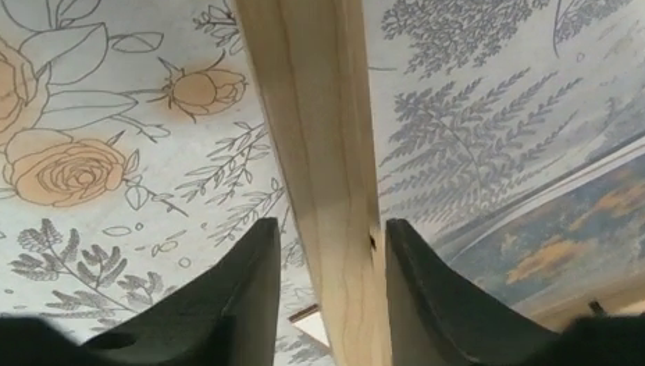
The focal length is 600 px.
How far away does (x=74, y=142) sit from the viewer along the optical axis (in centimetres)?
14.0

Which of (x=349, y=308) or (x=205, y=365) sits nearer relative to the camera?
(x=205, y=365)

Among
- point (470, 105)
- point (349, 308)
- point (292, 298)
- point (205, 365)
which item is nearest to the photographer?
point (205, 365)

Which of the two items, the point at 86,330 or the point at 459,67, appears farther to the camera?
the point at 86,330

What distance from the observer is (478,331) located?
0.251 ft

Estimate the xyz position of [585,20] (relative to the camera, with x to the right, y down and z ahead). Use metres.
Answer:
(0.087, -0.053, 0.190)

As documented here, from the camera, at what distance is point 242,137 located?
16.6cm

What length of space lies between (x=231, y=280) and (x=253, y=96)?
0.065 metres

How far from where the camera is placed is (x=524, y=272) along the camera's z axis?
18.47 inches

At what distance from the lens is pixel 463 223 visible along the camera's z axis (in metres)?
0.309

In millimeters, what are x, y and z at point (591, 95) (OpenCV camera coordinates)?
(112, -36, 242)

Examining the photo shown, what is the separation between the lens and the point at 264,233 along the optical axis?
0.128m

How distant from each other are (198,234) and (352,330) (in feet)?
0.195

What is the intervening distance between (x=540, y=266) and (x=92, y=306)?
0.365m

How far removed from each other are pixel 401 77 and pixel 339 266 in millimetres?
57

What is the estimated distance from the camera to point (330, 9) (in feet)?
0.375

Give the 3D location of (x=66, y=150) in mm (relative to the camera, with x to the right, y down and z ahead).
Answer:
(-60, -8, 141)

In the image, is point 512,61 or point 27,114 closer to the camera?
point 27,114

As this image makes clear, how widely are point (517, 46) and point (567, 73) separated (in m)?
0.042

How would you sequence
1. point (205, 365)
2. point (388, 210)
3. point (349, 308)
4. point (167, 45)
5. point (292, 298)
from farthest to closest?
point (292, 298)
point (388, 210)
point (349, 308)
point (167, 45)
point (205, 365)

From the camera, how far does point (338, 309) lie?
0.180 metres

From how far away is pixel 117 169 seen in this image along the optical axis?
155 millimetres

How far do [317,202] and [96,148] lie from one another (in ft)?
0.179
